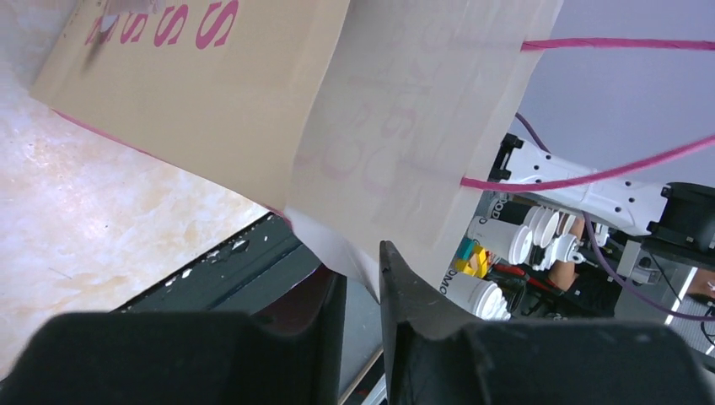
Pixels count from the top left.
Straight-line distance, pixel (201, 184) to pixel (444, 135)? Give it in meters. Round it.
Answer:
0.28
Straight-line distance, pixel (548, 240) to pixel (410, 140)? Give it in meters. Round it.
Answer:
0.78
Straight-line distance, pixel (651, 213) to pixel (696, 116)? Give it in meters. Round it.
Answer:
0.28
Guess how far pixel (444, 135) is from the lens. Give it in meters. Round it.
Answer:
0.17
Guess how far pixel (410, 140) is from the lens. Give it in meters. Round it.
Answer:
0.18
